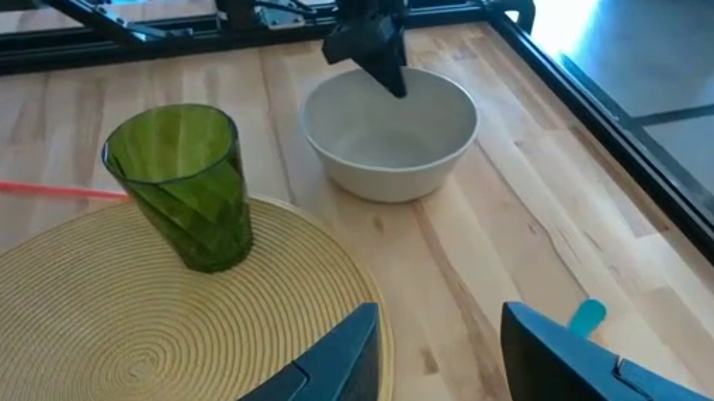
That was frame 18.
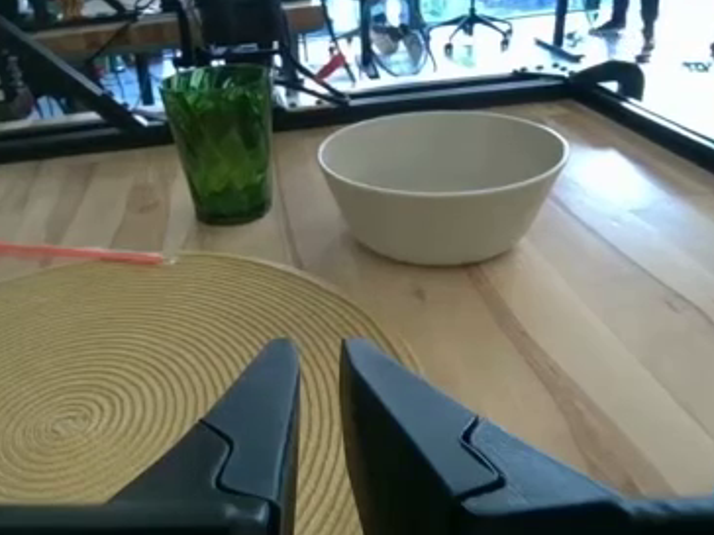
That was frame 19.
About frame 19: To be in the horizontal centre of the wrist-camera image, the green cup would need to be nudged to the right.
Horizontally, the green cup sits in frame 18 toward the left.
